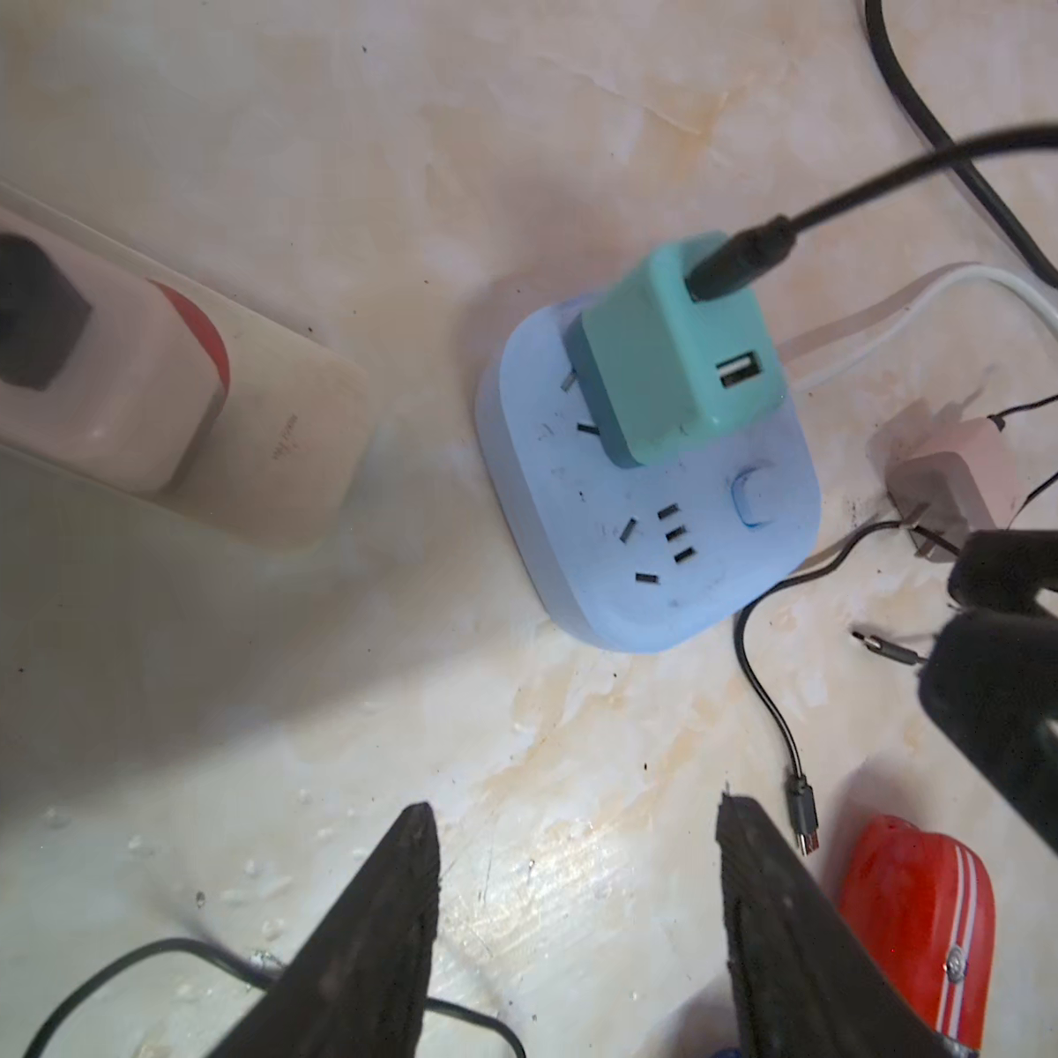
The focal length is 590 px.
object width the teal charger - 4.9 centimeters
the teal charger z-depth - 12.2 centimeters
viewer distance to the blue socket block - 16.3 centimeters
